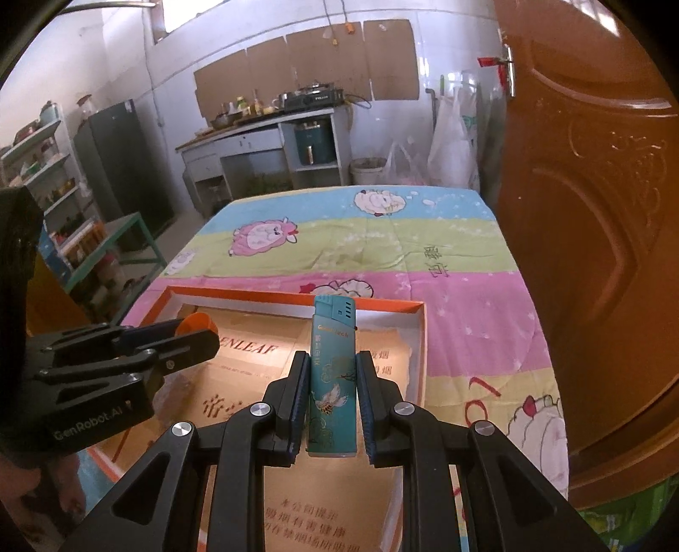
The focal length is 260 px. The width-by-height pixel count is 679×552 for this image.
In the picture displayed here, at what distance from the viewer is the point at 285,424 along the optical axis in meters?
0.07

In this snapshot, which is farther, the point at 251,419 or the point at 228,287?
the point at 228,287

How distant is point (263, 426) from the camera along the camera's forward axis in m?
0.07

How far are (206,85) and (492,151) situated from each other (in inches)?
86.60

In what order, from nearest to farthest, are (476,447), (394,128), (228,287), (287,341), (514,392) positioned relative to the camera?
(476,447) < (514,392) < (287,341) < (228,287) < (394,128)

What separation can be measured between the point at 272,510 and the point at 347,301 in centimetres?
15.3

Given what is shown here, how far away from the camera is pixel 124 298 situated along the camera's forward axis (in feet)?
4.21

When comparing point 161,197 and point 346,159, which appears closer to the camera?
point 346,159

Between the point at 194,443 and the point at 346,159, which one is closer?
the point at 194,443

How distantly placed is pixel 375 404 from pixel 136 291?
5.776 ft

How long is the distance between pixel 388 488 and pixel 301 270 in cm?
24.9

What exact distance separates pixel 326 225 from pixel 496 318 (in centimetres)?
26.7

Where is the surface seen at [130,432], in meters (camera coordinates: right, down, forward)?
(-0.207, 0.143, 0.174)

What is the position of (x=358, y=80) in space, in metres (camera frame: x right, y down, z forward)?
(0.163, -1.457, 1.378)

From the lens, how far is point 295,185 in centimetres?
159.4

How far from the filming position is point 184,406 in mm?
193

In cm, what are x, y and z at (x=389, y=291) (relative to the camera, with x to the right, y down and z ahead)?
(5.7, 0.1, 26.8)

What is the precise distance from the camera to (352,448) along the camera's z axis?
3.84 inches

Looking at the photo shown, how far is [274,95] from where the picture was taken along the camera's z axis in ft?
5.05

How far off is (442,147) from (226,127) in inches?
52.23

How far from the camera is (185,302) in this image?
0.971ft

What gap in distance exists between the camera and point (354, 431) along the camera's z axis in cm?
10.2

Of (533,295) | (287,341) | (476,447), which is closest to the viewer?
(476,447)
